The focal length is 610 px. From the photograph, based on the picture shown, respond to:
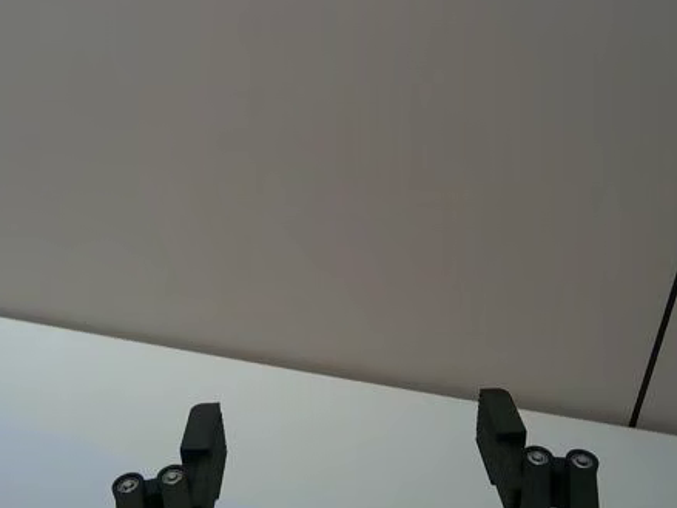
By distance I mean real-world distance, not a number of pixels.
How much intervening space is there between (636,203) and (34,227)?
0.444 m

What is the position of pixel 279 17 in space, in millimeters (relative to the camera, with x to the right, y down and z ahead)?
(-36, -145, 372)

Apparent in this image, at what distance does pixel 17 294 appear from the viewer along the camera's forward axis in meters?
0.524

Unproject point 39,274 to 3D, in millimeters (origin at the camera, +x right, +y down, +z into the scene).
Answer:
(-252, 17, 508)

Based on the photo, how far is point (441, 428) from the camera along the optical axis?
0.425 m

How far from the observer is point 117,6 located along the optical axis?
393mm

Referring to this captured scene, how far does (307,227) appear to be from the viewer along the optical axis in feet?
1.415

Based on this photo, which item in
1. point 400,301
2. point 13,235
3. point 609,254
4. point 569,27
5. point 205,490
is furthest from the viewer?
point 13,235

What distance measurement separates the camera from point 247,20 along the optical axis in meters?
0.377

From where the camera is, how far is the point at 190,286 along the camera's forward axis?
1.567 ft

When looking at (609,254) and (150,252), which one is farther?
(150,252)

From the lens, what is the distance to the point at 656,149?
0.355 metres

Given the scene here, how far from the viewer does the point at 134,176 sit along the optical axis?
17.57 inches

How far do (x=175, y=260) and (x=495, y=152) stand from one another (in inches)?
9.93

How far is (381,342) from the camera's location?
45.9 cm

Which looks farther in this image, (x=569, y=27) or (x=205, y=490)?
(x=569, y=27)

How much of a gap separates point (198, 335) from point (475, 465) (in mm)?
240

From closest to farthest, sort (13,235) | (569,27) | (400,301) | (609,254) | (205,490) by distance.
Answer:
(205,490) < (569,27) < (609,254) < (400,301) < (13,235)

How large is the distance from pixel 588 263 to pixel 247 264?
239 millimetres

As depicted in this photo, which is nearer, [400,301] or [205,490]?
[205,490]

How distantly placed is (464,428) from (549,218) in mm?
157

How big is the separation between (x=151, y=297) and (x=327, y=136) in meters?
0.205

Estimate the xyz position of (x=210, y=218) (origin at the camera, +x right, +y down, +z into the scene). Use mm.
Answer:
(-94, -26, 447)
